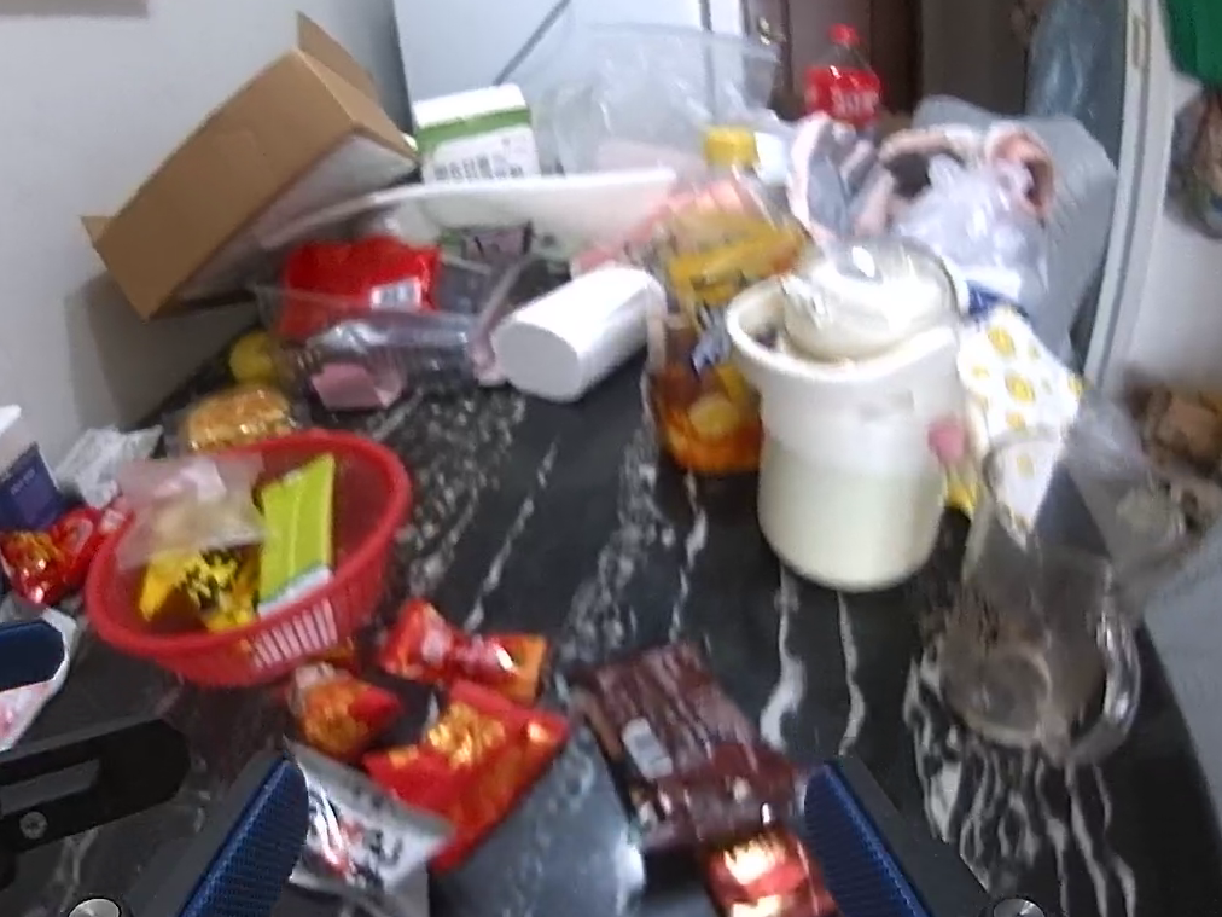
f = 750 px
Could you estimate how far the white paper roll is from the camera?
49.9 centimetres
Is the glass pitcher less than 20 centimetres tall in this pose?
Yes
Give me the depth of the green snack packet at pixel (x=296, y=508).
40.0 centimetres
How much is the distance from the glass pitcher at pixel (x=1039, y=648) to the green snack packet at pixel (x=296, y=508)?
37.0 centimetres
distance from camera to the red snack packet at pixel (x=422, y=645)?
34.1 centimetres
